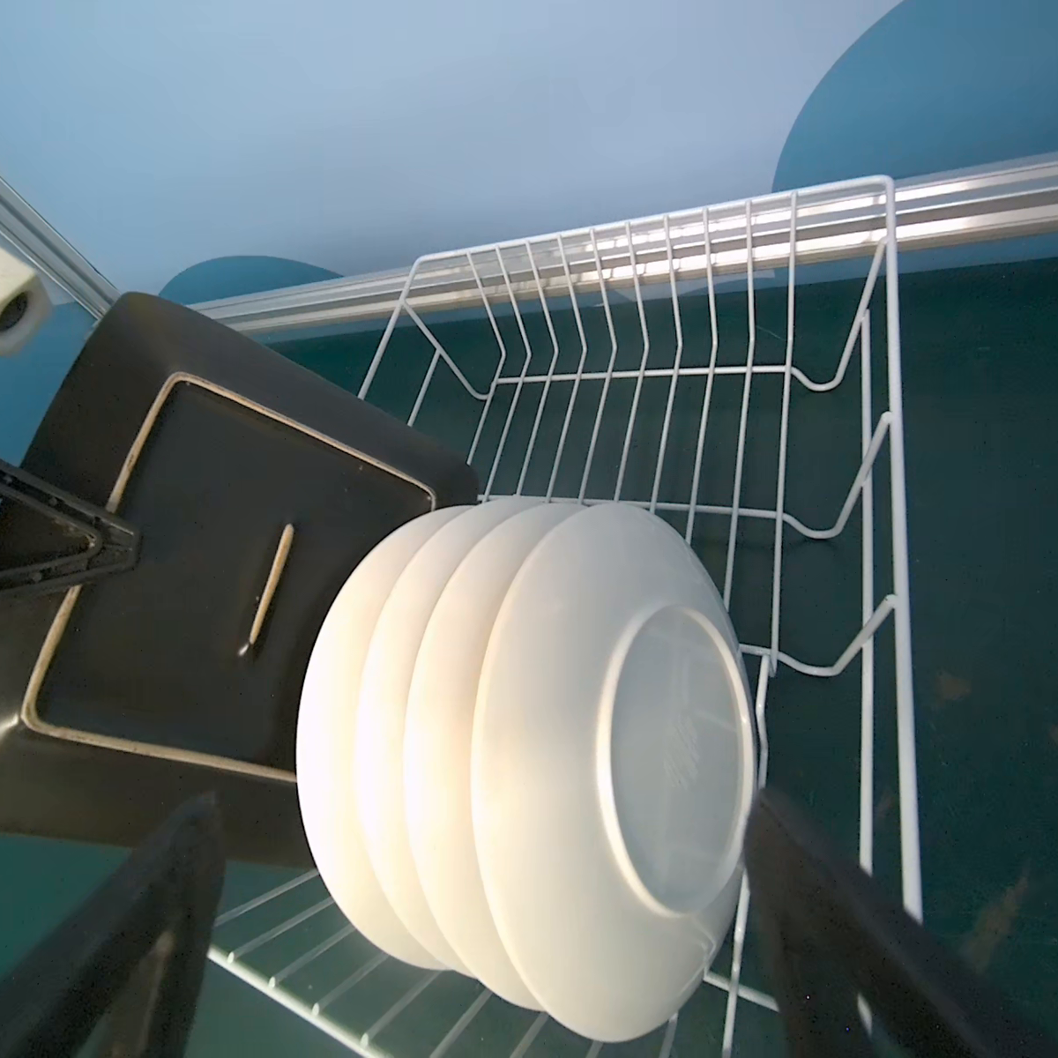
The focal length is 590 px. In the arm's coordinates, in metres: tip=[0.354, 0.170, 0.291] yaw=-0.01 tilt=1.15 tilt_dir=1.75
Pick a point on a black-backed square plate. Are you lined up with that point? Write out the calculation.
Black-backed square plate: at (212, 597)
Spot straight below the gripper: (651, 914)
Gap right in the picture ≈ -0.144 m
Gap up in the picture ≈ 0.100 m
Picture right, in the arm's axes = (cos(yaw), sin(yaw)) = (cos(-0.01), sin(-0.01)) = (1.000, -0.010)
Picture up, in the arm's axes = (-sin(yaw), cos(yaw)) = (0.010, 1.000)
Move = gap right · picture right + gap up · picture up = -0.144 · (1.000, -0.010) + 0.100 · (0.010, 1.000) = (-0.143, 0.101) m
Goal = tip + move = (0.354, 0.170) + (-0.143, 0.101) = (0.211, 0.271) m
Length of the move = √((-0.143)² + 0.101²) = 0.175 m
Lined up (within 0.02 m)? 0.175 ≥ 0.02, so no
